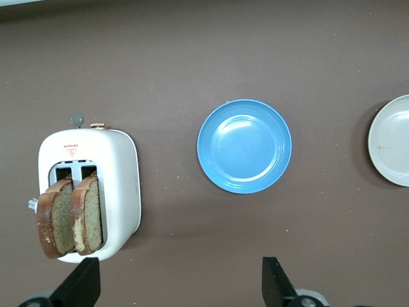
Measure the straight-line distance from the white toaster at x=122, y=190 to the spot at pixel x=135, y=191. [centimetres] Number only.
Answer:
9.5
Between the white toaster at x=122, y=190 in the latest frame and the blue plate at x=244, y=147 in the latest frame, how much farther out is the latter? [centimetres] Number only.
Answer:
13.7
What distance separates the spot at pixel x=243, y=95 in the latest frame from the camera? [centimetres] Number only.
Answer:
60.2
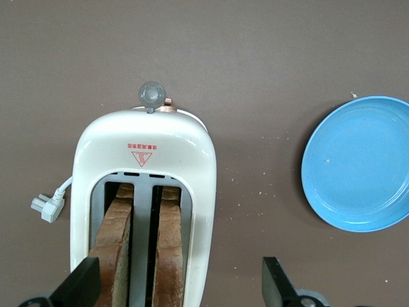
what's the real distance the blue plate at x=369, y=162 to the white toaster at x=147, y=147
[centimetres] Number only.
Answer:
34.4
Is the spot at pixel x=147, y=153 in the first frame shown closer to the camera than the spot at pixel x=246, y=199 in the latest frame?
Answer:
No
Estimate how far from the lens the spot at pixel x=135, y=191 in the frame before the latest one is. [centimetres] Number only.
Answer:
55.6
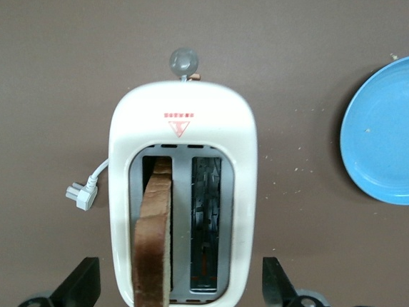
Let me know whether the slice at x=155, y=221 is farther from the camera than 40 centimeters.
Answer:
No
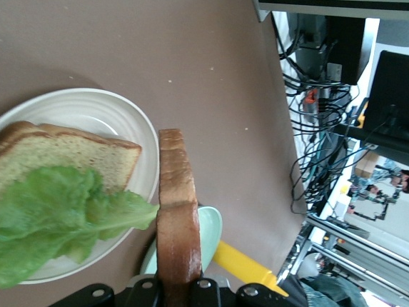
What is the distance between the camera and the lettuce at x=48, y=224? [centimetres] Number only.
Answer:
22.8
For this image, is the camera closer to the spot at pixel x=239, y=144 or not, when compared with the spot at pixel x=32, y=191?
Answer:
No
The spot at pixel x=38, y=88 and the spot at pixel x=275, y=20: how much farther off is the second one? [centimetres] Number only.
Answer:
24.8
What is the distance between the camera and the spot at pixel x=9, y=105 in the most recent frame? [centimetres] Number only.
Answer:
21.6
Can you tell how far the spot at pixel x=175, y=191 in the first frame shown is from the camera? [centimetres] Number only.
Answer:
60.6
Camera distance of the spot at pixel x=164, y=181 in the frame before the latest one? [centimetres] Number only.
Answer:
23.0
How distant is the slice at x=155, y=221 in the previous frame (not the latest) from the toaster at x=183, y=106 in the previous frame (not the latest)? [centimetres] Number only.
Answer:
9.1
